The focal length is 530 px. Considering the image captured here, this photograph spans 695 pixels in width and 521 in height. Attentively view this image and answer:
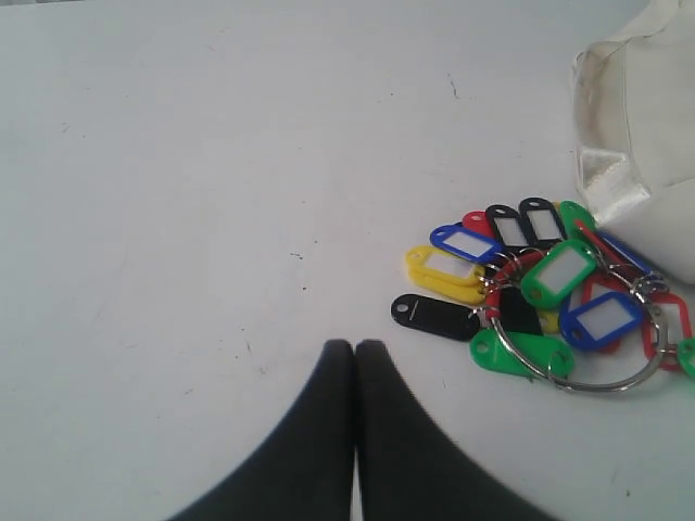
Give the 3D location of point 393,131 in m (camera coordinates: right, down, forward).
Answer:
(0.038, -0.082, 0.419)

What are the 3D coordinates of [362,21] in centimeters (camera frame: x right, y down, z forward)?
(1.8, -23.2, 57.7)

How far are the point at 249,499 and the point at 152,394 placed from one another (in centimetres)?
21.8

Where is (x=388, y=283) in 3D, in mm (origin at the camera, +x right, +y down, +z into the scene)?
(24, 27, 303)

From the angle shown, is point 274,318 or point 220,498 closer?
point 220,498

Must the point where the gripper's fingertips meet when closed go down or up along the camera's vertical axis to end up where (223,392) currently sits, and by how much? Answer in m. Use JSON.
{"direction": "down", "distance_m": 0.043}

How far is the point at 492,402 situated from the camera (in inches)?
9.80

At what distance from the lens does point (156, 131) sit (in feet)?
1.424

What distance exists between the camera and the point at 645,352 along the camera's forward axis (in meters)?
0.265

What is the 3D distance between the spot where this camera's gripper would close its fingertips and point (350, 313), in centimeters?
17.0

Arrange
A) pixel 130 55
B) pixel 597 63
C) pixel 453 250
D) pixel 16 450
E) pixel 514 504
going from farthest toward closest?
pixel 130 55 > pixel 597 63 > pixel 453 250 > pixel 16 450 > pixel 514 504

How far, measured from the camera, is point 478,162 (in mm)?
384

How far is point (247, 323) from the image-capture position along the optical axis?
0.288 metres

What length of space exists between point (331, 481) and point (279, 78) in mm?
463

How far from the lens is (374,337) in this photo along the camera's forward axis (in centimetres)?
27.8

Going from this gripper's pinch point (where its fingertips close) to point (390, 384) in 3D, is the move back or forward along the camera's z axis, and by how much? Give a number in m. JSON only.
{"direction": "back", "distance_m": 0.025}

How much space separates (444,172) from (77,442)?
0.271m

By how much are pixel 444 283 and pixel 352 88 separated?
241 mm

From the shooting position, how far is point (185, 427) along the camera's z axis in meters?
0.247

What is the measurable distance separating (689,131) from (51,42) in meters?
0.588

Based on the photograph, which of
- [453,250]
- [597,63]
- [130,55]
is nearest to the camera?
[453,250]

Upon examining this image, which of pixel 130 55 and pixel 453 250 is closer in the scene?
pixel 453 250

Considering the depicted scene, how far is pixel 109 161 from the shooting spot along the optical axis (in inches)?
15.97

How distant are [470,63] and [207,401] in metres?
0.380

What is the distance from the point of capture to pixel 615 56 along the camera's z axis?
40.2 cm

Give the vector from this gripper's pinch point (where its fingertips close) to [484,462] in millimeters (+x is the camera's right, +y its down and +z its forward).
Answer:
(58, 64, 110)

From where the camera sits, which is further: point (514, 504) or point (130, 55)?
point (130, 55)
